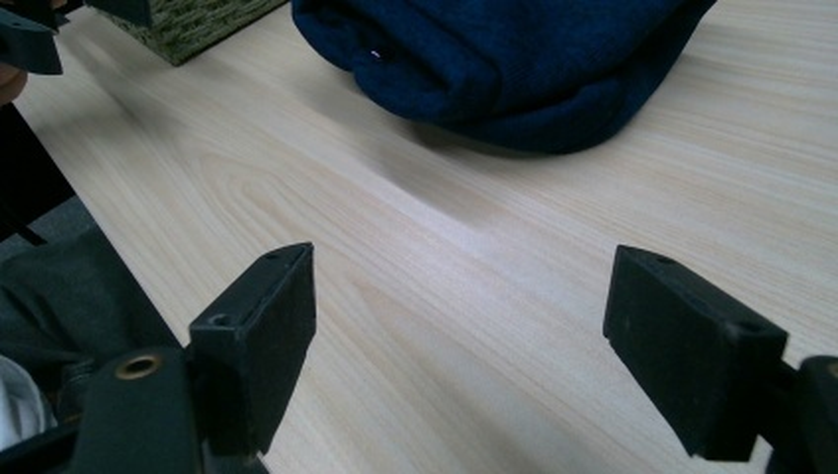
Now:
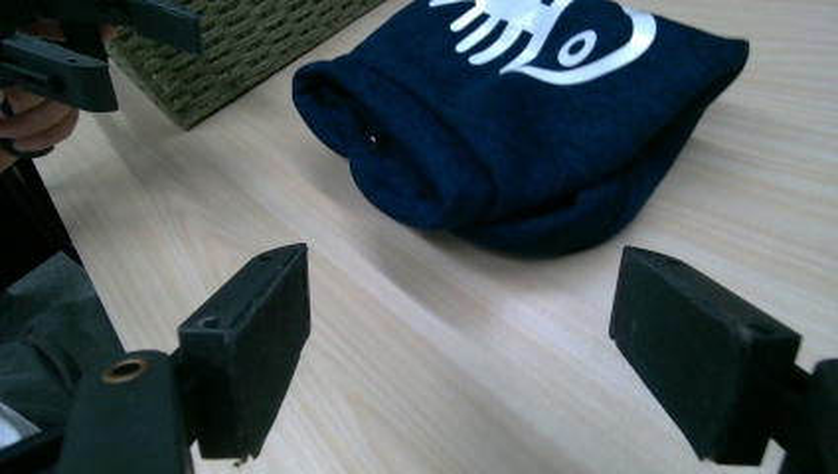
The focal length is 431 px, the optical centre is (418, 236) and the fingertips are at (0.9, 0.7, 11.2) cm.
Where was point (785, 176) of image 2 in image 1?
[772, 82]
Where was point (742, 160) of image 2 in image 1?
[731, 71]
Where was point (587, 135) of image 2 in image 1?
[589, 34]
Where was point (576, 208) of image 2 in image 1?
[578, 98]
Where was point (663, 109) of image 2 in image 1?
[662, 5]
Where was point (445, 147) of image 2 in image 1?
[451, 44]
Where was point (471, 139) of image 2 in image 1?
[476, 39]
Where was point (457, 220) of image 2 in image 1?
[464, 106]
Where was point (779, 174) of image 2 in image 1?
[767, 81]
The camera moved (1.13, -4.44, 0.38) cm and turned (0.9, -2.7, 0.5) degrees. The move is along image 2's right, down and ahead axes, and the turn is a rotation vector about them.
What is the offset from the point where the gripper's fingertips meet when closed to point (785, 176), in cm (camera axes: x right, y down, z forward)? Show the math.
Match in image 1: (772, 82)
Lens distortion: small
With the camera's turn undone = (772, 82) rotated by (-0.9, 2.7, -0.5) degrees = (804, 80)
Disparity in y = 80 - 176 = -96 px
Pixels from centre = 80 - 236 = -156 px
Depth = (focal length * move down - pixels from centre * move ahead) / disparity = (431 * (-4.44) - (-156) * 0.38) / (-96) = (-1913.64 - (-59.28)) / (-96) = -1854.36 / (-96) = 19.3 cm
Right of the camera ~ 16.6 cm
Down from the camera ~ -2.7 cm
Offset = (right, down, depth) - fingertips = (16.6, -2.7, 19.3) - (0.9, 0.7, 11.2) = (15.7, -3.4, 8.1) cm
Would closing now pinch that exact spot? no
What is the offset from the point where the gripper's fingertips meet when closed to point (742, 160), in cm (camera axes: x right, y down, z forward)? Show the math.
Match in image 1: (731, 71)
Lens distortion: small
With the camera's turn undone = (731, 71) rotated by (-0.9, 2.7, -0.5) degrees = (760, 70)
Disparity in y = 70 - 160 = -90 px
Pixels from centre = 70 - 236 = -166 px
Depth = (focal length * move down - pixels from centre * move ahead) / disparity = (431 * (-4.44) - (-166) * 0.38) / (-90) = (-1913.64 - (-63.08)) / (-90) = -1850.56 / (-90) = 20.6 cm
Right of the camera ~ 15.7 cm
Down from the camera ~ -3.7 cm
Offset = (right, down, depth) - fingertips = (15.7, -3.7, 20.6) - (0.9, 0.7, 11.2) = (14.8, -4.4, 9.4) cm
Would closing now pinch that exact spot? no
